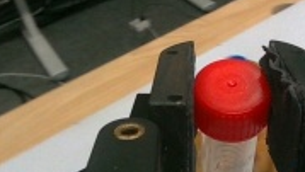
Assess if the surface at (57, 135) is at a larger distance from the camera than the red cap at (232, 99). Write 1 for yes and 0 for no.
1
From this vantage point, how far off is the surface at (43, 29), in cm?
183 cm.
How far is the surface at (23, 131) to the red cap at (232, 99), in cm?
39 cm.
